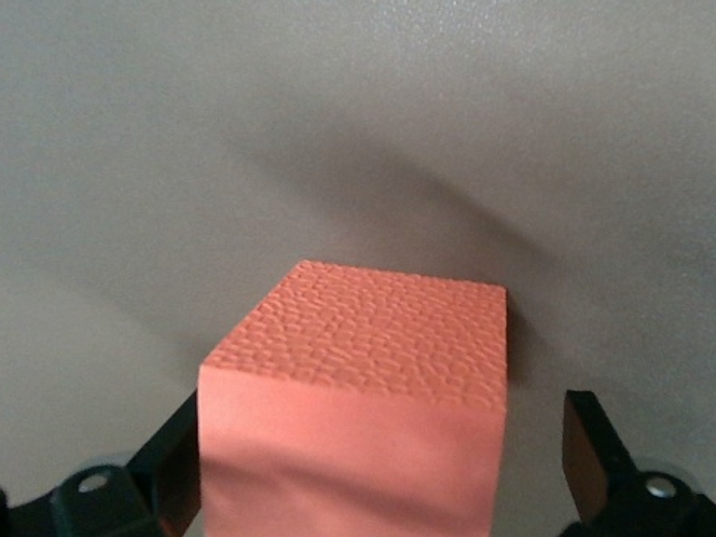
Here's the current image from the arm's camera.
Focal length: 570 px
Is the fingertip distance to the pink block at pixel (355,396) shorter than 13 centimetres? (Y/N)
Y

